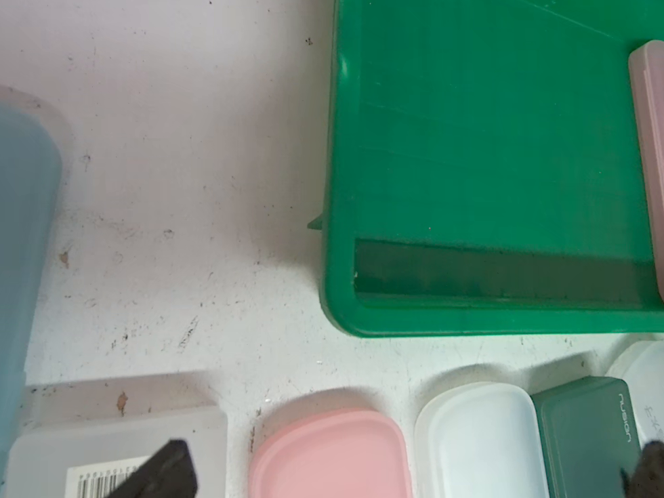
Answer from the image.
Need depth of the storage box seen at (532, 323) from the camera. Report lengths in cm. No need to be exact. 21 cm.
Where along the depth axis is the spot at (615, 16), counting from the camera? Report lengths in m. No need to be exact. Maybe 0.32 m.
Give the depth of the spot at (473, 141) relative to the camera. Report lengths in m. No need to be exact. 0.29 m from the camera.
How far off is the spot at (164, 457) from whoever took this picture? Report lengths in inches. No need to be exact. The camera is 4 in from the spot at (164, 457).
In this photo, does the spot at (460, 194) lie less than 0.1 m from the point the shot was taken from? no
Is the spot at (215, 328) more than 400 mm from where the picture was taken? no
